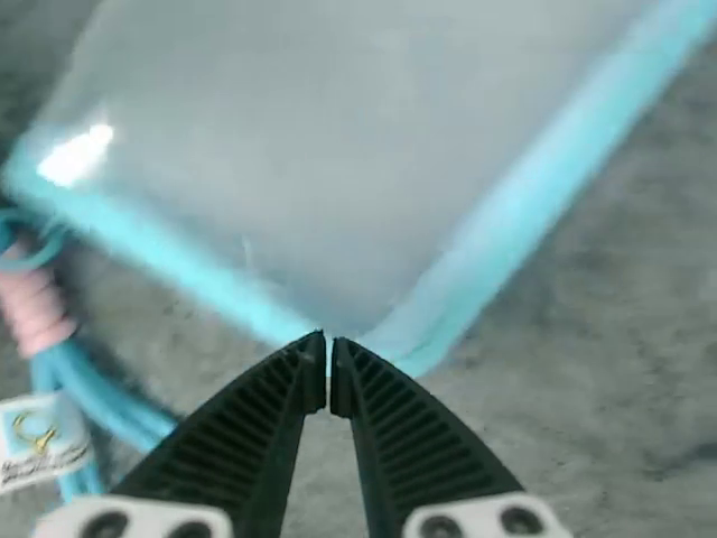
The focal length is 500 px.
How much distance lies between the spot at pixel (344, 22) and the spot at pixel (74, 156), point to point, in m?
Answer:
0.090 m
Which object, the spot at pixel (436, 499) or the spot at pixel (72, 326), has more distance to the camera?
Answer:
the spot at pixel (72, 326)
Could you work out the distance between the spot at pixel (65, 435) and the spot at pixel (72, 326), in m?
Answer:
0.040 m
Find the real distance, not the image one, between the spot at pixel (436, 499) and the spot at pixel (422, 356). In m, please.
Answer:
0.087 m
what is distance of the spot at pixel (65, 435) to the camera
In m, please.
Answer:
0.173 m
